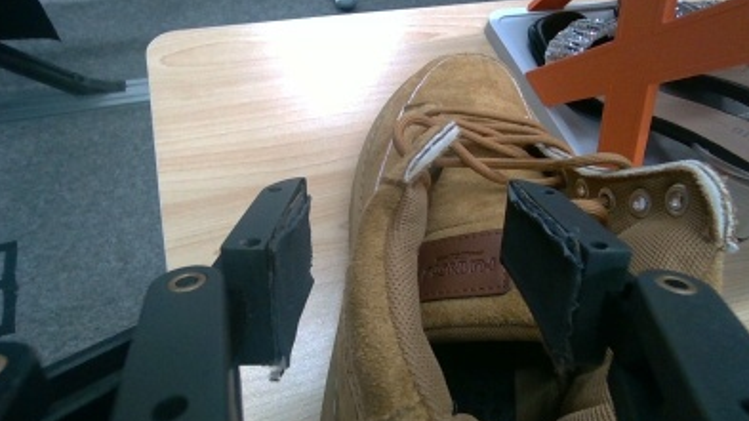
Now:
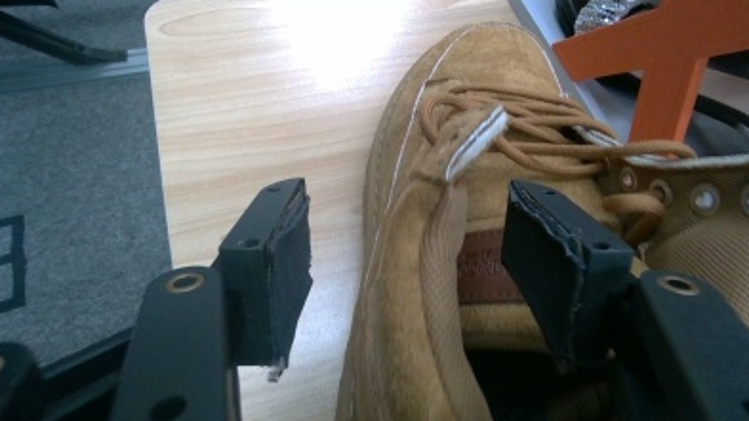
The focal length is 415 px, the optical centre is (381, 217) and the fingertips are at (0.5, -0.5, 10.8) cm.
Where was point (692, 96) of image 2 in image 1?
[647, 118]
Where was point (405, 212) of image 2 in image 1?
[372, 210]
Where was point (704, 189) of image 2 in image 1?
[638, 194]
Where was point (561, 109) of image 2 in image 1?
[525, 129]
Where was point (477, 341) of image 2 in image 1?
[444, 333]
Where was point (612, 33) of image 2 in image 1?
[576, 62]
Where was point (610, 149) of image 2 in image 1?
[561, 161]
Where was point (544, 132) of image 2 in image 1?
[508, 149]
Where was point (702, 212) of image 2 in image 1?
[637, 213]
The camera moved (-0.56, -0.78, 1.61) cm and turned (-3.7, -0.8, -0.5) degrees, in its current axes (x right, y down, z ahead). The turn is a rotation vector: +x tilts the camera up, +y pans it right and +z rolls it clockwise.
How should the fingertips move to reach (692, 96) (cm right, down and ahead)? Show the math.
Same point in image 1: (647, 118)
Lens distortion: small
Corrected for the turn = (647, 118) rotated by (3.7, 0.8, 0.5) degrees = (661, 91)
Disparity in x = 661 - 692 = -31 px
Pixels from centre = 661 - 381 = 280 px
Depth = (focal length · move right - pixels from centre · move ahead) / disparity = (415 · (-0.56) - 280 · 1.61) / (-31) = (-232.4 - 450.8) / (-31) = -683.2 / (-31) = 22.0 cm
Right of the camera ≈ 16.7 cm
Down from the camera ≈ -6.5 cm
From the fingertips = (right, down, depth) - fingertips = (16.7, -6.5, 22.0) - (0.5, -0.5, 10.8) = (16.2, -6.0, 11.2) cm
Would the fingertips close on that exact spot? no
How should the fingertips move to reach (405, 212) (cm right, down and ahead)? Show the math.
Same point in image 1: (372, 210)
Lens distortion: small
Corrected for the turn = (372, 210) rotated by (3.7, 0.8, 0.5) degrees = (378, 183)
Disparity in y = 183 - 212 = -29 px
Pixels from centre = 183 - 217 = -34 px
Depth = (focal length · move down - pixels from centre · move ahead) / disparity = (415 · (-0.78) - (-34) · 1.61) / (-29) = (-323.7 - (-54.74)) / (-29) = -268.96 / (-29) = 9.3 cm
Right of the camera = (x - centre x) · depth / focal length = (405 - 381) · 9.3 / 415 = 0.5 cm
Down from the camera = (y - centre y) · depth / focal length = (212 - 217) · 9.3 / 415 = -0.1 cm
From the fingertips = (right, down, depth) - fingertips = (0.5, -0.1, 9.3) - (0.5, -0.5, 10.8) = (0.0, 0.4, -1.5) cm
Would the fingertips close on that exact spot? yes
